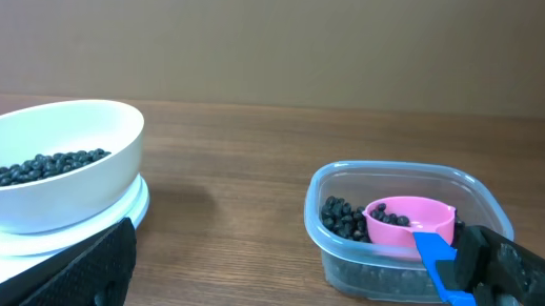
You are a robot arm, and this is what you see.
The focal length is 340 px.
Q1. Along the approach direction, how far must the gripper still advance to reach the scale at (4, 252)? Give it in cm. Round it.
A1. 13cm.

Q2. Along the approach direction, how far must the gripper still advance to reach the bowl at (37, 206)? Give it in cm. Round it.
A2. 13cm.

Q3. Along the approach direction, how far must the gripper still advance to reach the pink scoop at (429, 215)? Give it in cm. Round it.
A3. 18cm.

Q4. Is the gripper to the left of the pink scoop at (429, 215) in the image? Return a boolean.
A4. True

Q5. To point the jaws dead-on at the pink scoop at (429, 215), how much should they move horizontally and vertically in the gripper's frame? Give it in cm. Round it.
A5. Right by 12cm / down by 14cm.

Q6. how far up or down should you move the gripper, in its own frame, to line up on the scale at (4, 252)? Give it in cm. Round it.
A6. Down by 15cm.

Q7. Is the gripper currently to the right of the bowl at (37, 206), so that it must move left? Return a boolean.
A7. True

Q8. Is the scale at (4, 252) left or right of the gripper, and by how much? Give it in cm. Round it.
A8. Left by 25cm.

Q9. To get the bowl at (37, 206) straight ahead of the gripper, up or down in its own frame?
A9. Down.

